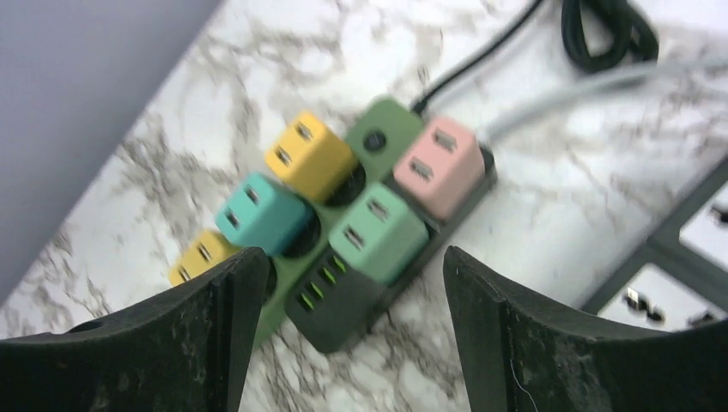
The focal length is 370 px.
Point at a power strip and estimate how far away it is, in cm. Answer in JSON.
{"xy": [663, 293], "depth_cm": 15.8}
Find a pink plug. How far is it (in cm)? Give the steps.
Pixel: (440, 167)
Opposite edges: (416, 198), (471, 131)
Size in the image = sqrt((471 - 416)**2 + (198 - 131)**2) = 87 px
Actual size ~ 4.4 cm
Depth = focal length * actual size / size in the image = 370 * 4.4 / 87 = 18.7 cm
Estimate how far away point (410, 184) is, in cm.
19.1
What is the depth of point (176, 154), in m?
0.356
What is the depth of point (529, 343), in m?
0.070
